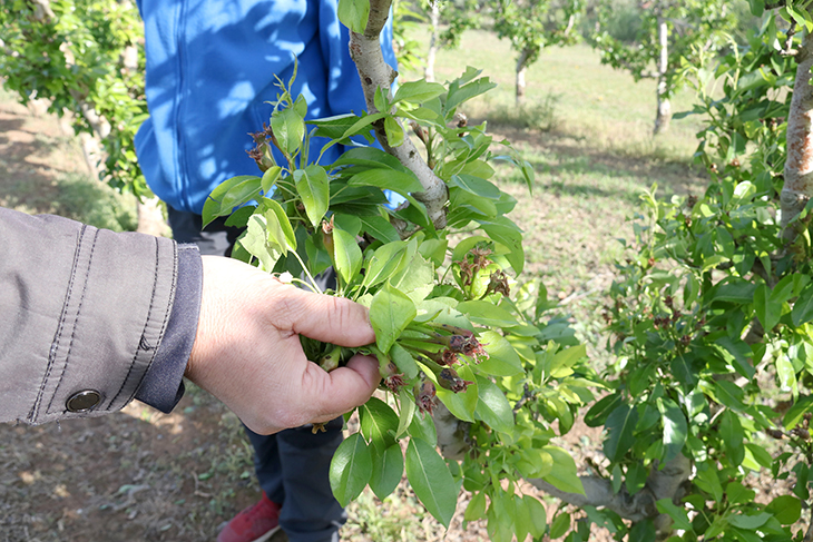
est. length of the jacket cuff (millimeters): 113
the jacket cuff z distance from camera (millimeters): 484
